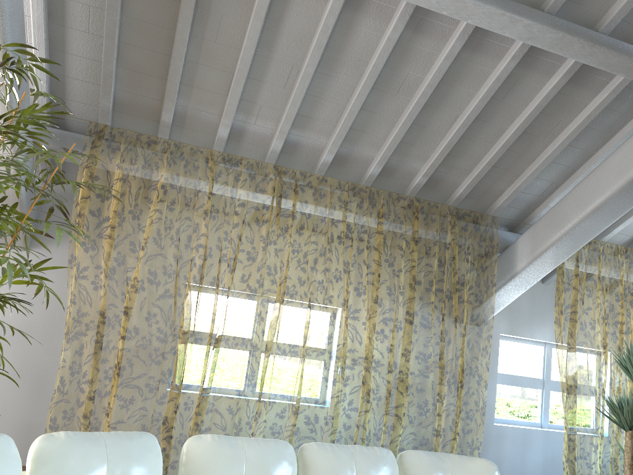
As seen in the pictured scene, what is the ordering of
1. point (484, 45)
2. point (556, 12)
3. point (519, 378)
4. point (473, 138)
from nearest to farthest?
1. point (556, 12)
2. point (484, 45)
3. point (473, 138)
4. point (519, 378)

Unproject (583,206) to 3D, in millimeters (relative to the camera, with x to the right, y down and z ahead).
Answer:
(2091, -244, 4288)

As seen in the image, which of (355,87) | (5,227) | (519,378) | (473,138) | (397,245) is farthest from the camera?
(397,245)

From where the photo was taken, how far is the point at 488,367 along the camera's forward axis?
28.9 feet

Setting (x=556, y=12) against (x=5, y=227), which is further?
(x=556, y=12)

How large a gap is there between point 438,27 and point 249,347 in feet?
23.3

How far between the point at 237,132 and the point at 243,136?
0.07 meters

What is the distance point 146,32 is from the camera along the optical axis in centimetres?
355

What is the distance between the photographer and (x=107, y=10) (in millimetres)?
3353

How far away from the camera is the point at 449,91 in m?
3.98

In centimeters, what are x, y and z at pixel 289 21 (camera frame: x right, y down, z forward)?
(-17, -138, 351)

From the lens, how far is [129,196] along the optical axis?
10.3 meters

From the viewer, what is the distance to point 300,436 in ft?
29.8

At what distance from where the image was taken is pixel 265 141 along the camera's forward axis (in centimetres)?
435

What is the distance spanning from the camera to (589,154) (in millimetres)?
4536

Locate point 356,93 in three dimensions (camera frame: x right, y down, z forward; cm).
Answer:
(28, -103, 391)

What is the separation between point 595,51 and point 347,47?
5.13 ft

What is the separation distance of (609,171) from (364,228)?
6.40m

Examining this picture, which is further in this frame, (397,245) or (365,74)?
(397,245)

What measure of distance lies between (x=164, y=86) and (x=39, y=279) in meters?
1.74

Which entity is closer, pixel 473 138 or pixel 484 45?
pixel 484 45

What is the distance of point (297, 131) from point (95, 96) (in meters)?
1.49

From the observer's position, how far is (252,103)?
404 cm
